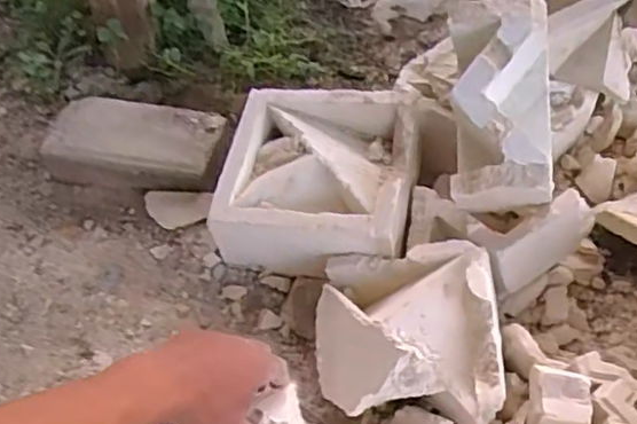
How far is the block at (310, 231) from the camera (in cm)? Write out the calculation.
Endpoints: (216, 183), (415, 181)
Actual size ≈ 22.6 cm
Apparent size = sqrt((415 - 216)^2 + (183 - 181)^2) = 199 px
Focal length ≈ 720 px
Depth = focal length * actual size / apparent size = 720 * 22.6 / 199 = 81.8 cm
